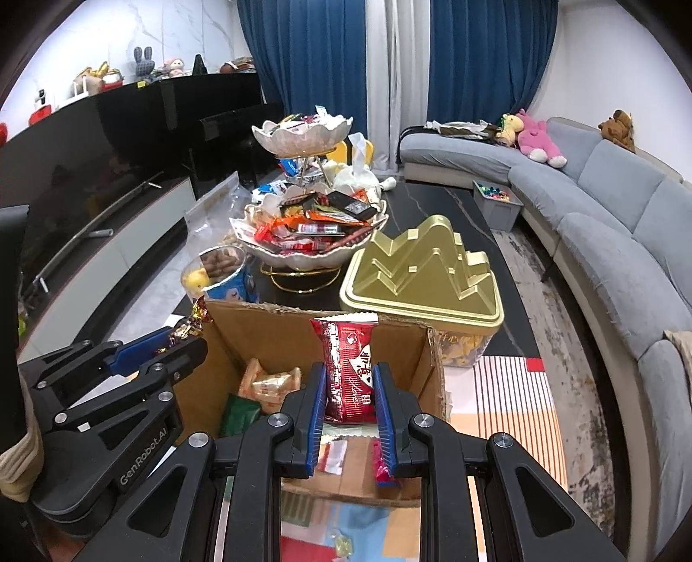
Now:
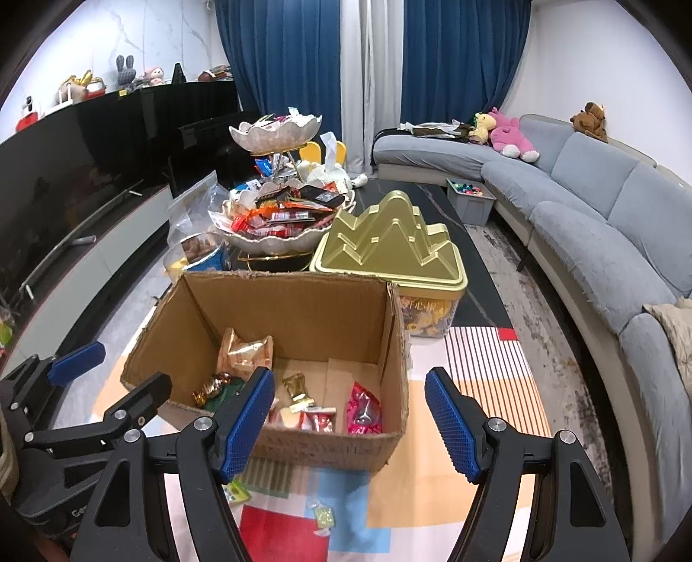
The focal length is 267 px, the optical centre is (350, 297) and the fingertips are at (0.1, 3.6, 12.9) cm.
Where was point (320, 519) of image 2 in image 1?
[339, 549]
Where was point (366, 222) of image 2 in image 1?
[404, 249]
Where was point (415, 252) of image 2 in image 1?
[454, 285]
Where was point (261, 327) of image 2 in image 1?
[288, 359]
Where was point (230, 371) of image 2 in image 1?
[253, 401]
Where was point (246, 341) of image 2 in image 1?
[272, 372]
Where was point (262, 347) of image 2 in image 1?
[289, 379]
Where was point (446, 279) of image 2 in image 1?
[483, 315]
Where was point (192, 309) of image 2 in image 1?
[215, 337]
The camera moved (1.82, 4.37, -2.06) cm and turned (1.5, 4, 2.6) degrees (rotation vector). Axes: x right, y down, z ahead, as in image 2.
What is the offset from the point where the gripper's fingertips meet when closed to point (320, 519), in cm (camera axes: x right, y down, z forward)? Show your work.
Match in image 1: (339, 549)
Lens distortion: too large to triangulate
Estimated depth ~ 19.4 cm
Right of the camera ~ -2.9 cm
Down from the camera ~ 21.9 cm
From the fingertips = (right, down, depth) - fingertips = (-2.9, 21.9, 19.4) - (0.1, 3.6, 12.9) = (-3.0, 18.3, 6.5) cm
Is that point where the fingertips would close? no
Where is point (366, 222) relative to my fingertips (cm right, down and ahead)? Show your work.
Match in image 1: (404, 249)
Lens distortion: small
Corrected for the turn = (404, 249) rotated by (-1.5, -4, -2.6) degrees = (383, 255)
Shift in y = 255 - 222 = 33 px
Pixels from centre = 255 - 297 = -42 px
Depth = (focal length * move down - pixels from centre * move ahead) / shift = (267 * 4.37 - (-42) * (-2.06)) / 33 = (1166.79 - 86.52) / 33 = 1080.27 / 33 = 32.7 cm
Right of the camera ~ 2.1 cm
Down from the camera ~ -9.5 cm
From the fingertips = (right, down, depth) - fingertips = (2.1, -9.5, 32.7) - (0.1, 3.6, 12.9) = (2.0, -13.1, 19.8) cm
Is that point where the fingertips would close? no
